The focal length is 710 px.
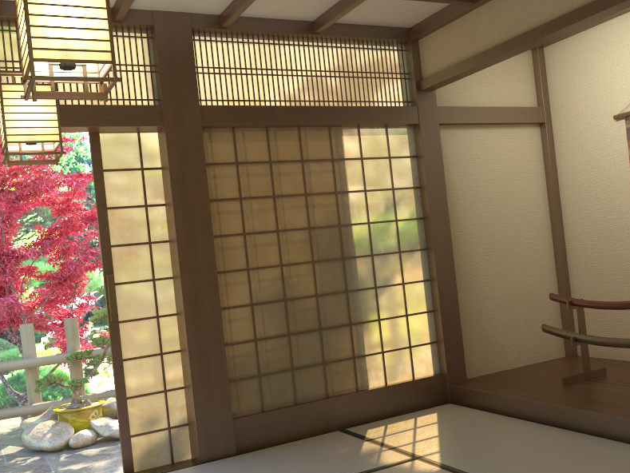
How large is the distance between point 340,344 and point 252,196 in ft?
4.19

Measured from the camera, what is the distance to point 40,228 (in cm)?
795

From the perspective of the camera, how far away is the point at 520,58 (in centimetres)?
623

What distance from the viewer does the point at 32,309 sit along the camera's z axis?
25.6ft

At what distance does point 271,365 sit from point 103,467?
1477 mm

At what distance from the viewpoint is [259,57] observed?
5142 mm

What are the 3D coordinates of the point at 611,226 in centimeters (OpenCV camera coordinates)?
(245, -8, 576)

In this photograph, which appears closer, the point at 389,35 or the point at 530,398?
the point at 530,398

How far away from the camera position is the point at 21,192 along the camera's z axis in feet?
23.6

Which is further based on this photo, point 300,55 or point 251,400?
point 300,55

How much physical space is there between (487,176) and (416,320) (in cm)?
141

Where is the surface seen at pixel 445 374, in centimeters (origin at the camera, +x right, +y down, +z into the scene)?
(104, 110, 559)

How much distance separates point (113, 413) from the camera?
21.6 ft

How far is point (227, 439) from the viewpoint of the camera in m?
4.74

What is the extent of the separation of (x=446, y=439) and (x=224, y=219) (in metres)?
2.09

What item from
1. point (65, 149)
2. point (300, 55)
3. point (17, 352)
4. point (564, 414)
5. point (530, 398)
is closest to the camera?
point (564, 414)

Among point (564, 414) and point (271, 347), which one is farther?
point (271, 347)

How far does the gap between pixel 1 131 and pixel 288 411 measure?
2784mm

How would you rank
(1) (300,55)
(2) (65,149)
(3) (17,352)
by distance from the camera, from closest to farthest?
(1) (300,55)
(2) (65,149)
(3) (17,352)

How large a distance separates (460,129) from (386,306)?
5.37 ft

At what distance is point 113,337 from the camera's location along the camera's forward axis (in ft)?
15.3

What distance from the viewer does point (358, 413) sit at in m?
5.24

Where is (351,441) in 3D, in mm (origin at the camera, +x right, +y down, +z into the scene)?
(247, 1376, 4739)
